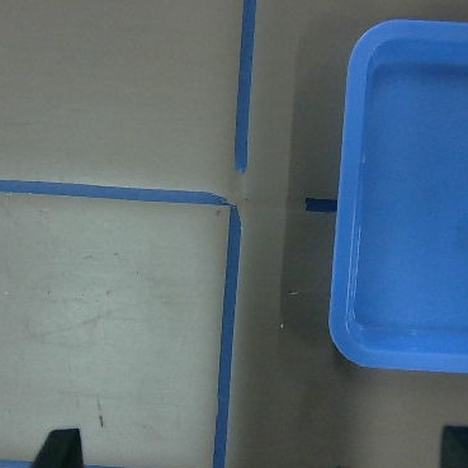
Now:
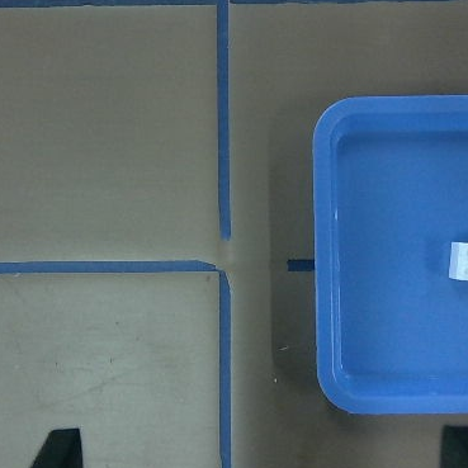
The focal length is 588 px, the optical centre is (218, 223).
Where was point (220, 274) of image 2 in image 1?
[231, 209]
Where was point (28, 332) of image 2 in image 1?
[19, 257]
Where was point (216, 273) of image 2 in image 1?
[226, 207]
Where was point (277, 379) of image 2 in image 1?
[284, 325]
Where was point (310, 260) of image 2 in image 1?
[332, 200]
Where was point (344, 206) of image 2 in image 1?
[374, 143]
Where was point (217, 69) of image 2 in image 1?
out of view
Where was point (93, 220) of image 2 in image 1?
[95, 139]
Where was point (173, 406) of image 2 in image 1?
[171, 345]
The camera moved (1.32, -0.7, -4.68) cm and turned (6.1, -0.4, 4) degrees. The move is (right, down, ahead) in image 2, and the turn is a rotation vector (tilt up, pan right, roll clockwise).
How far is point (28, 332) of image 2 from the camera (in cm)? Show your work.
Match in image 1: (19, 257)
Lens distortion: small
Without the rotation = (19, 257) rotated by (-6.1, 0.4, -4) degrees = (26, 334)
Disparity in x = 26 - 28 = -2 px, too small to triangulate
Estimated depth ~ 53.0 cm
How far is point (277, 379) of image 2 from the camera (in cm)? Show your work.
Match in image 1: (284, 325)
Lens distortion: small
Without the rotation = (284, 325) rotated by (-6.1, 0.4, -4) degrees = (299, 386)
Disparity in x = 299 - 277 = 22 px
Pixels from centre = 299 - 218 = 81 px
Depth = (focal length * move right - pixels from centre * move ahead) / disparity = (588 * 1.32 - 81 * (-4.68)) / 22 = (776.16 - (-379.08)) / 22 = 1155.24 / 22 = 52.5 cm
